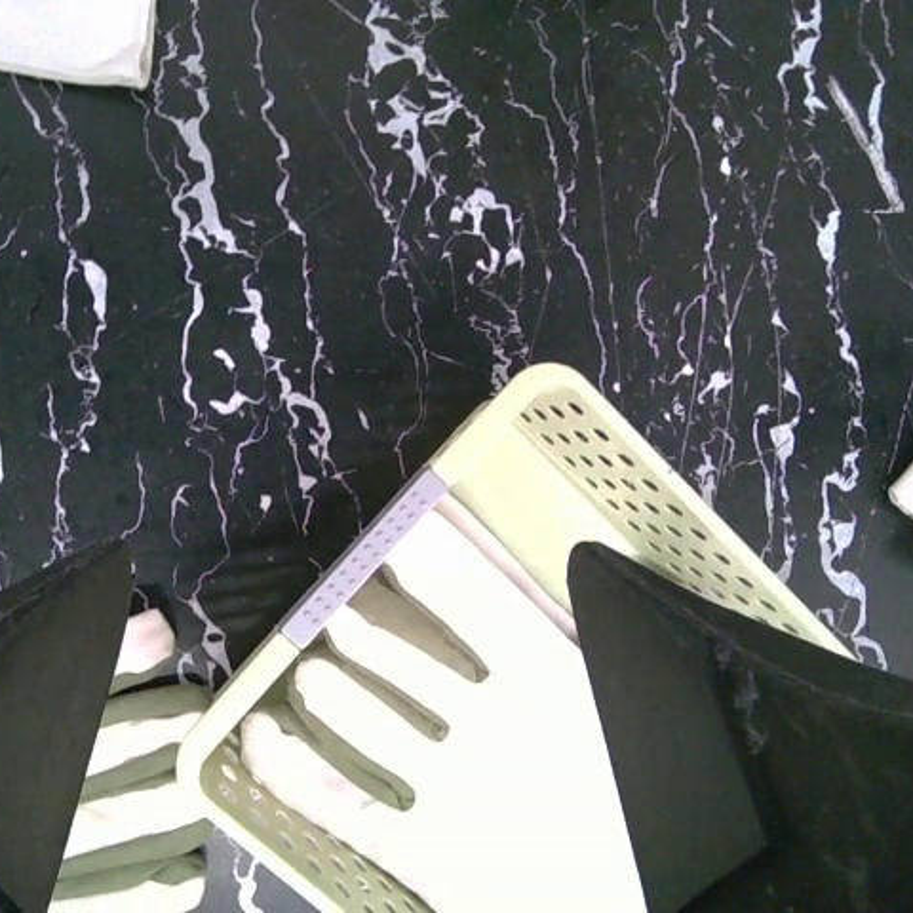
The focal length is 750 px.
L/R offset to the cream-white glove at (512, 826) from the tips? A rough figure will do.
right by 8 cm
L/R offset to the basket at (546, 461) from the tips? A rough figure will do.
right by 9 cm
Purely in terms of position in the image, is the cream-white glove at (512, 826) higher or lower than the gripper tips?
lower
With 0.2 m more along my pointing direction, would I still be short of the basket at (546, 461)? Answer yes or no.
no
